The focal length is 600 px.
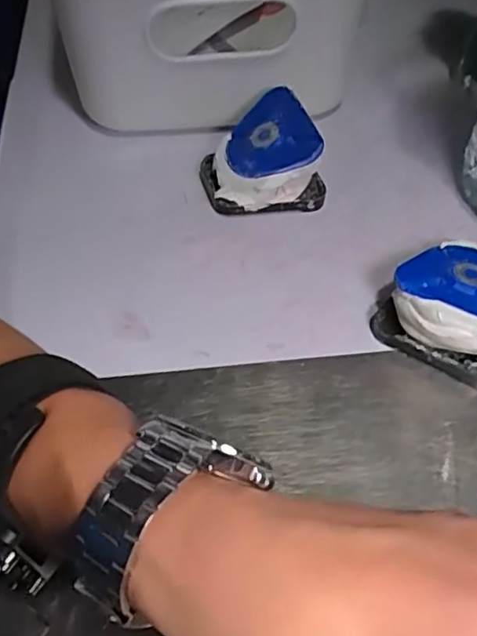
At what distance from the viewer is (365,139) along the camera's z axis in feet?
1.349

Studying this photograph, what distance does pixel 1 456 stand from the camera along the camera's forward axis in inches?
7.25

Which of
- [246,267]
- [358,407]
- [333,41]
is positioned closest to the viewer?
[358,407]

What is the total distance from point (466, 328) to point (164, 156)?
8.82 inches

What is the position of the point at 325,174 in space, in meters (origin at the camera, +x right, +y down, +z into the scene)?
(0.055, -0.090, 0.376)

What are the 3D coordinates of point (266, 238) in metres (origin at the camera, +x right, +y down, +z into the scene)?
(0.016, -0.047, 0.352)

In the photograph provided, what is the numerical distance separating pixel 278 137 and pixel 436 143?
0.132 meters

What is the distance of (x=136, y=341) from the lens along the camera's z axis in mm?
302

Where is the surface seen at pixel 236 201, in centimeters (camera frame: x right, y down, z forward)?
(-0.1, -6.8, 34.9)

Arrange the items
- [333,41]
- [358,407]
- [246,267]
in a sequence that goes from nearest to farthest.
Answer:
[358,407] → [246,267] → [333,41]

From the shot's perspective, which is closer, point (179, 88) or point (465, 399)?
point (465, 399)

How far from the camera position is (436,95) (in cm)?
44.0

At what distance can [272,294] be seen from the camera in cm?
32.7

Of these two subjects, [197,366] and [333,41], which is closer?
[197,366]

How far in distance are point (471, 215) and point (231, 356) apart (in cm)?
18.0

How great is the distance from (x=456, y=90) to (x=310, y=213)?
180 millimetres

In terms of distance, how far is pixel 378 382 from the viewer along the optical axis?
28.8cm

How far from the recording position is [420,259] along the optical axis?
0.304 metres

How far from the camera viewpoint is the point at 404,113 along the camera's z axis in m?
0.429

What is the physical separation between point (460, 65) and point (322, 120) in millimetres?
122

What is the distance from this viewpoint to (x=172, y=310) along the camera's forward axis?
12.55 inches

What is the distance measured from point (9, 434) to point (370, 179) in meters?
0.283
